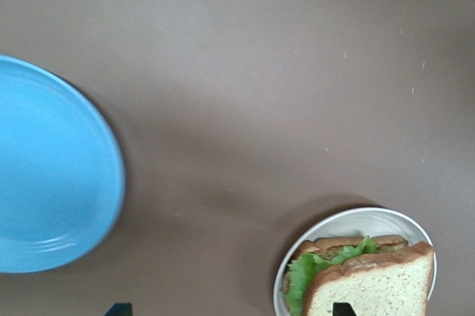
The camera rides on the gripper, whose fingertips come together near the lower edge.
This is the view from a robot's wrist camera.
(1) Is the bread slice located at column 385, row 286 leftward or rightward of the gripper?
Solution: right
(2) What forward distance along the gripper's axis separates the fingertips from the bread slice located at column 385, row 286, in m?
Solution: 0.18 m
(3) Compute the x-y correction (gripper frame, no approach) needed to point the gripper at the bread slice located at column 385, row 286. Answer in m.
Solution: 0.15 m right and 0.06 m down
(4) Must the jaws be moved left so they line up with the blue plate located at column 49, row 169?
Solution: yes
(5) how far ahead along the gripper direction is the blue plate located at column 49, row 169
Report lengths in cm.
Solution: 16 cm
